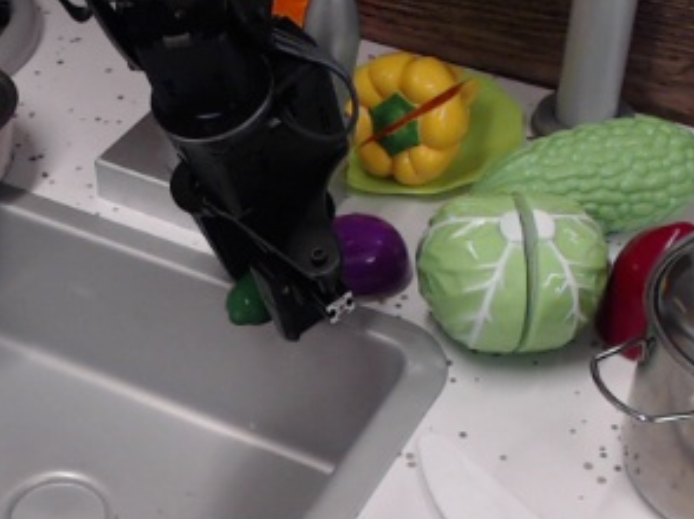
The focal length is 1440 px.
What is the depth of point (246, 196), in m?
0.48
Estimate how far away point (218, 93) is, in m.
0.44
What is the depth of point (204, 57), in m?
0.43
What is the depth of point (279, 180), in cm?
48.3
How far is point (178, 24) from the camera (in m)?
0.42
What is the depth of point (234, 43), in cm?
42.4
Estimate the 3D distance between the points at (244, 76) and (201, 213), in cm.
9.9
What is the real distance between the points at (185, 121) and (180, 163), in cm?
7.1
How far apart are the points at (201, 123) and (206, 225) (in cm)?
8.9
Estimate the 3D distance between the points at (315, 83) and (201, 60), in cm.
4.7
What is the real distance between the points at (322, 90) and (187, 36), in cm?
6.0
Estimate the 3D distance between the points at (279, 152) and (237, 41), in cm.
5.3
